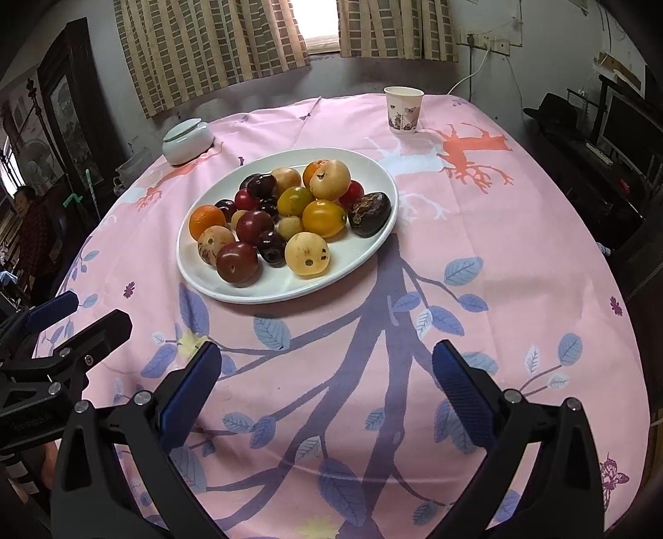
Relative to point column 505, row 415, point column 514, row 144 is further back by 28.4 centimeters.
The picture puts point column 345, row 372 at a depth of 17.9 centimeters.
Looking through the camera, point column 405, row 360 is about 17.6 centimeters away.
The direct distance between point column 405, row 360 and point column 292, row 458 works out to 11.0 centimeters.
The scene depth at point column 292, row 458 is 14.2 centimeters.
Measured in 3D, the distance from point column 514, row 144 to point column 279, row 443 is 56.6 centimeters.
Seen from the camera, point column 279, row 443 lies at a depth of 15.0 centimeters.
